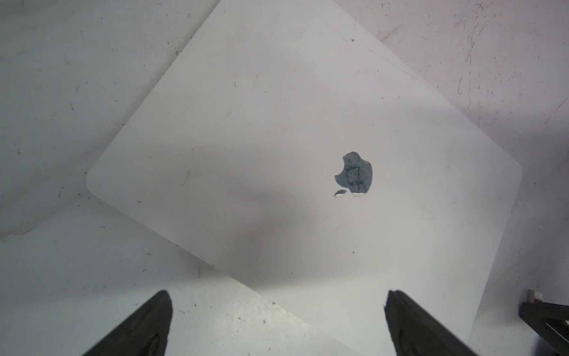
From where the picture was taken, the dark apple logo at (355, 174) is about 0.169 metres away.
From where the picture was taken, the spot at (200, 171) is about 0.146 metres away.
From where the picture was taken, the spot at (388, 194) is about 0.174 metres away.
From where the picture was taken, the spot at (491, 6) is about 0.243 metres away.
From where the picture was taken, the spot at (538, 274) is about 0.223 metres away.
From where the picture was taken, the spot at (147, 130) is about 0.140 metres away.
